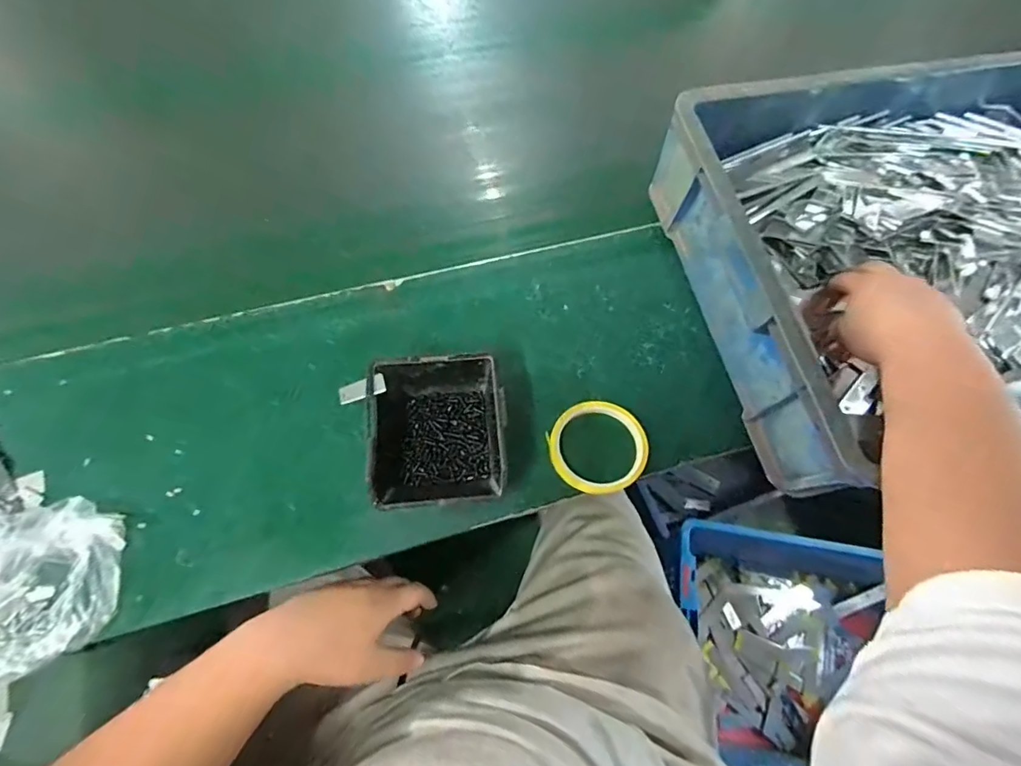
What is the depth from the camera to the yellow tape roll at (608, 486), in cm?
47.8
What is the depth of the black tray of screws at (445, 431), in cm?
44.5
